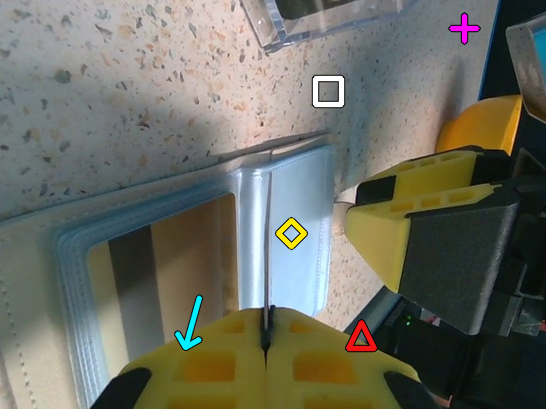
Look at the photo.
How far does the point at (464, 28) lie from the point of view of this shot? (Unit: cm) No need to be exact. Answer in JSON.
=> {"result_cm": 36}
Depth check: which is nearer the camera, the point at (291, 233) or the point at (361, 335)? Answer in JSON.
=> {"result": "point at (291, 233)"}
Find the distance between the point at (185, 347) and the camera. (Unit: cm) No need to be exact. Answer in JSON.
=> {"result_cm": 7}
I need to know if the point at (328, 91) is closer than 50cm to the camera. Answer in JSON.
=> {"result": true}
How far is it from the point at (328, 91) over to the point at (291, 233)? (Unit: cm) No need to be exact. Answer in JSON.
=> {"result_cm": 7}
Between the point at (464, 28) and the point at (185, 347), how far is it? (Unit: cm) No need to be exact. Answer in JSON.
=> {"result_cm": 40}
